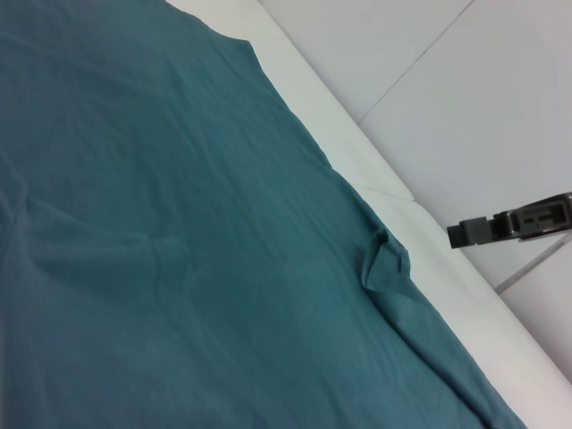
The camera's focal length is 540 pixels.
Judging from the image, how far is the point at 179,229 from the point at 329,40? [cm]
74.7
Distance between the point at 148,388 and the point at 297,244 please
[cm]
23.5
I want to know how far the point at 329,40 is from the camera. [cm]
101.4
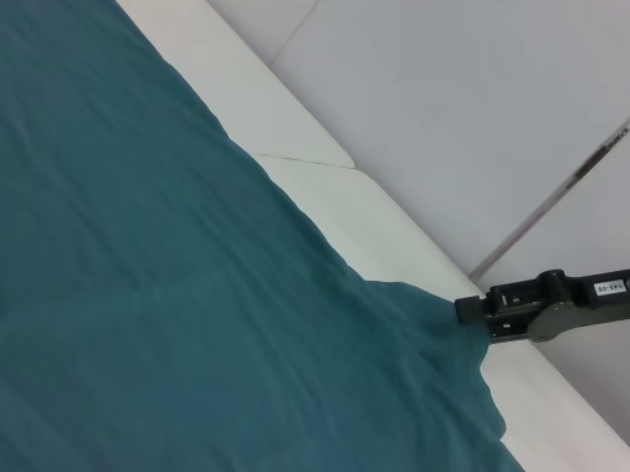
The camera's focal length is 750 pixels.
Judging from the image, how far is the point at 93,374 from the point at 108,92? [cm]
29.6
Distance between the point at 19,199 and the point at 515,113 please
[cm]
57.3
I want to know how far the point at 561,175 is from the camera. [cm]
79.8
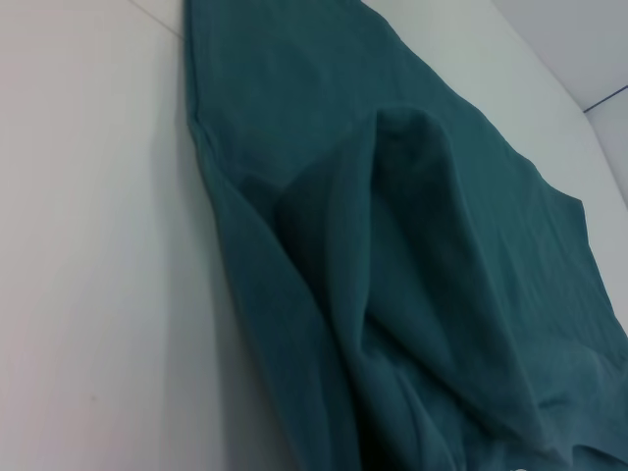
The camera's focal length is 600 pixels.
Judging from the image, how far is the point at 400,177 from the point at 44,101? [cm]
15.5
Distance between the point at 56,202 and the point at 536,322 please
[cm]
35.4
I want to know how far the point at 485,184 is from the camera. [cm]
49.2
